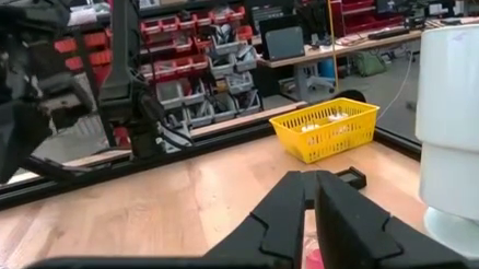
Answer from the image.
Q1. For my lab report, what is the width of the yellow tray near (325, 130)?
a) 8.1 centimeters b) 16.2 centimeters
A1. b)

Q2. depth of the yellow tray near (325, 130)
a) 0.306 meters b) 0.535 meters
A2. b)

